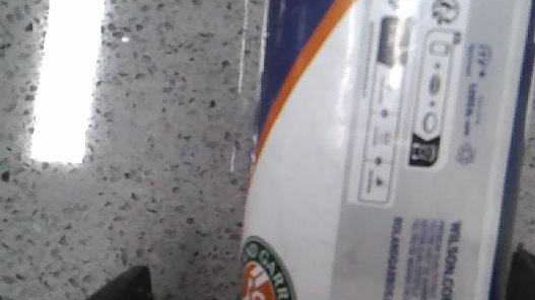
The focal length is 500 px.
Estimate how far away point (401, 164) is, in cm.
8.8
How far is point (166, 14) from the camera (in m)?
0.156
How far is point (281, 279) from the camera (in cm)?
9.4
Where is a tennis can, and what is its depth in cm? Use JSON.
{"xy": [402, 36], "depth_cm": 8.5}
